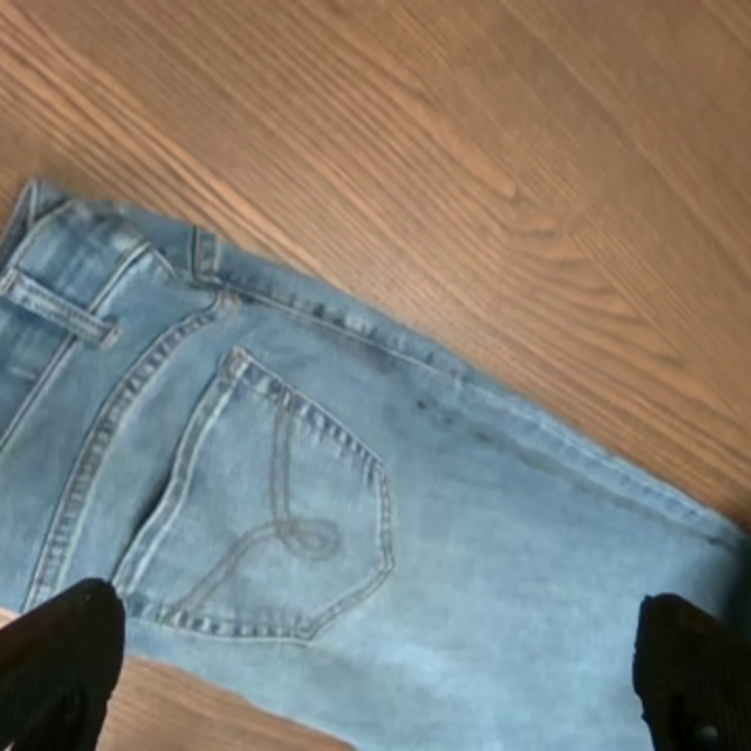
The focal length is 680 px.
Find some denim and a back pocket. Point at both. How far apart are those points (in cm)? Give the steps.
Denim: pixel (188, 434), depth ≈ 33.5 cm
Back pocket: pixel (259, 553), depth ≈ 35.9 cm
Offset across the image ≈ 7.2 cm
Depth offset = 35.9 − 33.5 = 2.4 cm
Total distance = √(offset across the image² + depth offset²) = √(7.2² + 2.4²) = 7.6 cm
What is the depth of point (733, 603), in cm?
52.8
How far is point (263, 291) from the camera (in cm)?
36.4
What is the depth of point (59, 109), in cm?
33.0
